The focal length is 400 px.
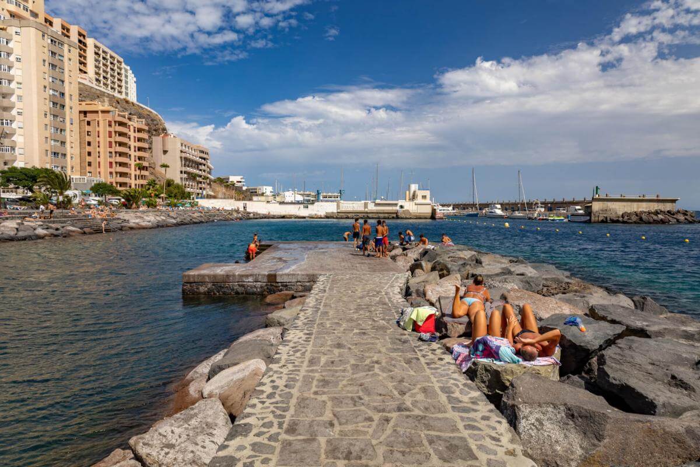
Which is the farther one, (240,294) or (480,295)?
(240,294)

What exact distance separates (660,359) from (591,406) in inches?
109

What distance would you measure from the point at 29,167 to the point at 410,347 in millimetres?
87459

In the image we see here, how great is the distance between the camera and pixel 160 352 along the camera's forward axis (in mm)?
10453

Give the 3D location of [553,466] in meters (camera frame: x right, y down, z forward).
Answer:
(2.18, 2.49, 4.32)

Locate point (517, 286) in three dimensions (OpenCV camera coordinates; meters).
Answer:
(5.50, 1.73, 13.20)

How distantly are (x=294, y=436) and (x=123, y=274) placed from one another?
20.2 meters

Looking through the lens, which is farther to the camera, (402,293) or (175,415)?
(402,293)

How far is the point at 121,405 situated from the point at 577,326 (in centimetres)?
857

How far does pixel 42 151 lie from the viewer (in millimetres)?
75000

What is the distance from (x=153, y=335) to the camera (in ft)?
38.4

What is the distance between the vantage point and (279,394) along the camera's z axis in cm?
566

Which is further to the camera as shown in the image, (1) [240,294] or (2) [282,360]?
(1) [240,294]

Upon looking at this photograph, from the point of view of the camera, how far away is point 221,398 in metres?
6.34

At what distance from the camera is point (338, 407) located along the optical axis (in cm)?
523

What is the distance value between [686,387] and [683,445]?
1803mm

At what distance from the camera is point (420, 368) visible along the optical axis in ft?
21.6

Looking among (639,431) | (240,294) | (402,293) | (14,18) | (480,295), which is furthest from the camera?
(14,18)

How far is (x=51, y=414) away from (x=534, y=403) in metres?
8.07

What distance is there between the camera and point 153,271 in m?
22.3

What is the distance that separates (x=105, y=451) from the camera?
20.5 feet

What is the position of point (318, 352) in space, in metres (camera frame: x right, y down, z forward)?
(-0.57, 2.16, 7.31)

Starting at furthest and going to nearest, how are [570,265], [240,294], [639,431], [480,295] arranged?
[570,265] > [240,294] > [480,295] > [639,431]
